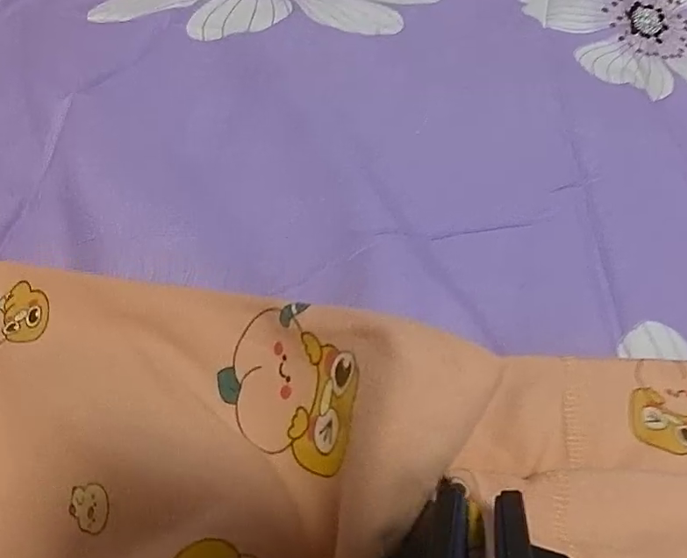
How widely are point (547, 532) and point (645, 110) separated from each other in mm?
328

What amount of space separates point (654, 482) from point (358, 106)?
206 millimetres

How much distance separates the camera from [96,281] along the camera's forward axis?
0.528ft

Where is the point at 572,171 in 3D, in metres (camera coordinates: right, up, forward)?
(0.113, 0.058, 0.255)

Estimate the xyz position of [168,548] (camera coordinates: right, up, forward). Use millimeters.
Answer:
(-45, -60, 112)

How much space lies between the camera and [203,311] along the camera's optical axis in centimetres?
15.7

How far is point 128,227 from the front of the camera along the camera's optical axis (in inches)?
6.99

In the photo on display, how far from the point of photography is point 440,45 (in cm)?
32.2

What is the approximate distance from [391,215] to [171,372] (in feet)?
0.334

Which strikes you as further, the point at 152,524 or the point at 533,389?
the point at 533,389

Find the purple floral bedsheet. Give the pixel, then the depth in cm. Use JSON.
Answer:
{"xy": [397, 150], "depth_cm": 23.4}

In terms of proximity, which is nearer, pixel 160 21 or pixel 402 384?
pixel 402 384

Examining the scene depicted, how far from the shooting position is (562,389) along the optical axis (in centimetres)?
16.0

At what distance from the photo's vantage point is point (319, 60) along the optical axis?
0.906 feet

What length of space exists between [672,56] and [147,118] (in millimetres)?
433

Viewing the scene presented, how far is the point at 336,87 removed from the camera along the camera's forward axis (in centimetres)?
26.1

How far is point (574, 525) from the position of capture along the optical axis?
0.420 feet

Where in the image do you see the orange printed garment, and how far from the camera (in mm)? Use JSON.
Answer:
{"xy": [116, 464], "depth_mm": 125}
